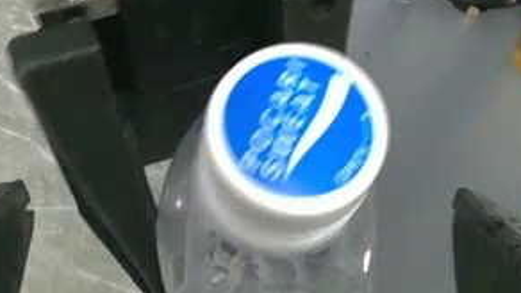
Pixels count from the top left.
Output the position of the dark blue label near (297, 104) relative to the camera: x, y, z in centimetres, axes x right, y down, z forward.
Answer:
[0.4, -0.1, 12.5]
